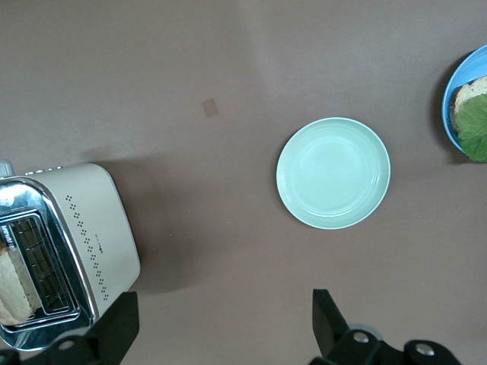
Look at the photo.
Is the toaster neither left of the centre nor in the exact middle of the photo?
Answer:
no
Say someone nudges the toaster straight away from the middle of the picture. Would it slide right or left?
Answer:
left
